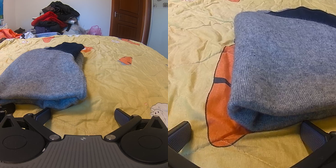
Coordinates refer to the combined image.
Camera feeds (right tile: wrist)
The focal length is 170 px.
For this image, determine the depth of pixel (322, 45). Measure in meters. Maybe 0.192 m.
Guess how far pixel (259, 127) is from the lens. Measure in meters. Depth: 0.139 m.
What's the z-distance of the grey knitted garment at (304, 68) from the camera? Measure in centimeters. It's 17.0 cm away.
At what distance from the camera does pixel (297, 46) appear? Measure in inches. Looks like 7.5 in.
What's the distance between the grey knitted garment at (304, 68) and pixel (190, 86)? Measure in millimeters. approx 129 mm
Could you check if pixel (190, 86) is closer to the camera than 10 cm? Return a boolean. False
